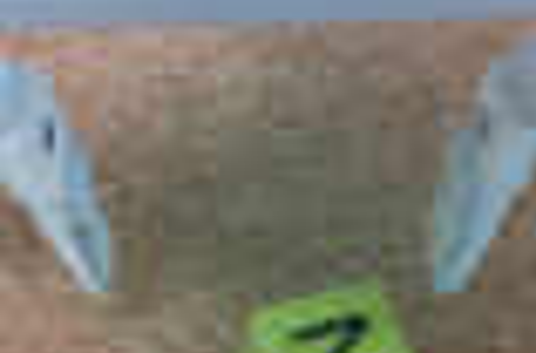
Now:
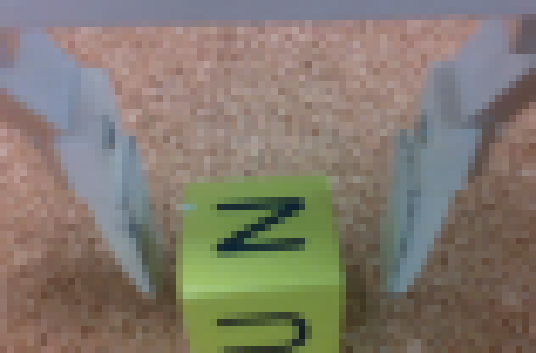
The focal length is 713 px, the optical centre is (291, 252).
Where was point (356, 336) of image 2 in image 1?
out of view
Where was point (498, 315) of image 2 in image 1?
out of view
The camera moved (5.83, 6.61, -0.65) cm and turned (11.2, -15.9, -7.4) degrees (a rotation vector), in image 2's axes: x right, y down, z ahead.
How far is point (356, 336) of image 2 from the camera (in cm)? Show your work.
Match in image 1: out of view, so can't triangulate
Depth ≈ 18.2 cm
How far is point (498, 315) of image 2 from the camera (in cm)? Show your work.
Match in image 1: out of view, so can't triangulate
Depth ≈ 18.6 cm
